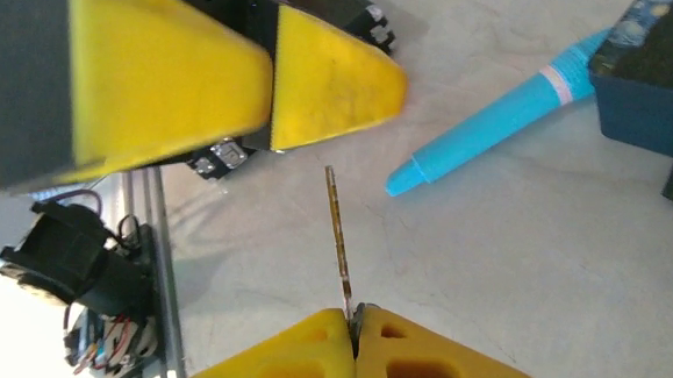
[request] If the right half of the photo were blacked out, could you still see the tin @ (667, 48)?
[reply] no
[request] Does the tin @ (667, 48) lie within pixel columns width / 2 to width?
[reply] yes
